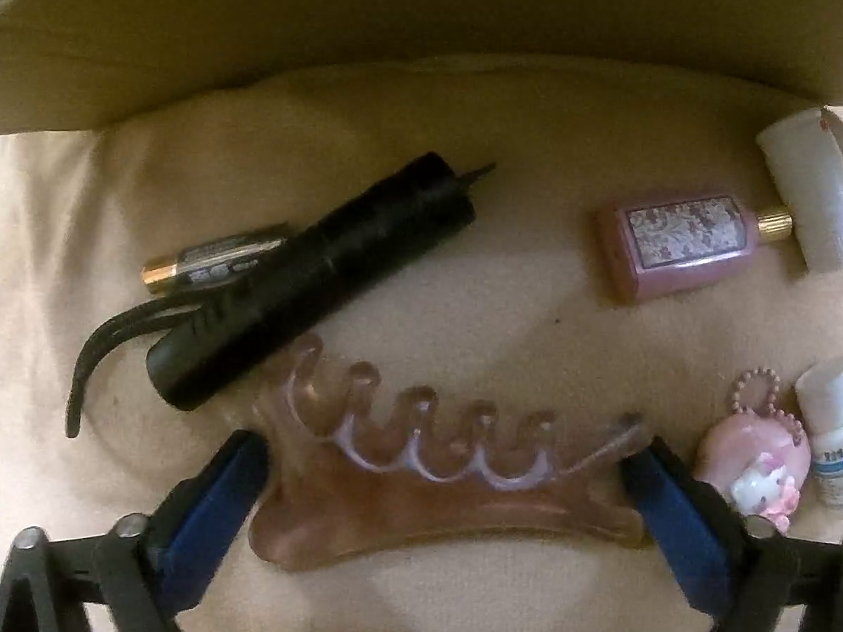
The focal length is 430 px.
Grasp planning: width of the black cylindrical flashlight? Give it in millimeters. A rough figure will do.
19 mm

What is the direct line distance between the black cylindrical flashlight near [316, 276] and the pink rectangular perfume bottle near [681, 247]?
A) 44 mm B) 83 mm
B)

